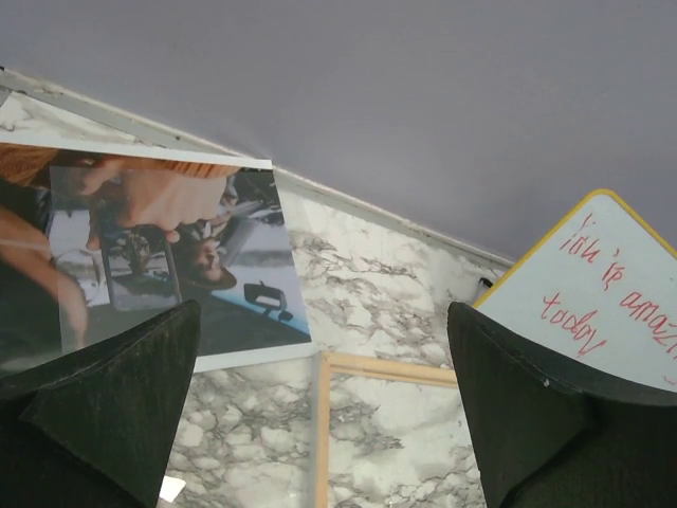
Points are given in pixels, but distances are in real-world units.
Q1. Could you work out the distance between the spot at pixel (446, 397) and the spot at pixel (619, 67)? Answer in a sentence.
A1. The spot at pixel (446, 397) and the spot at pixel (619, 67) sit about 456 mm from each other.

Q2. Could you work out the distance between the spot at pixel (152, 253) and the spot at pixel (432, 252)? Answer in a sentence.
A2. The spot at pixel (152, 253) and the spot at pixel (432, 252) sit about 435 mm from each other.

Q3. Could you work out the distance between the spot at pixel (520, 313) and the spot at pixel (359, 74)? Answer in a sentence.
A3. The spot at pixel (520, 313) and the spot at pixel (359, 74) sit about 398 mm from each other.

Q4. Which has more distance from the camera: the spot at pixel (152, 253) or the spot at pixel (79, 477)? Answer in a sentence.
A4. In terms of distance to the camera, between the spot at pixel (79, 477) and the spot at pixel (152, 253) the larger belongs to the spot at pixel (152, 253).

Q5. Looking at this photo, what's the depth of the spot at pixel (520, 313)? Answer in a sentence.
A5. In this image, the depth of the spot at pixel (520, 313) is roughly 600 mm.

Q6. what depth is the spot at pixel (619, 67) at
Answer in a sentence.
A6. The estimated depth of the spot at pixel (619, 67) from the camera is 452 mm.

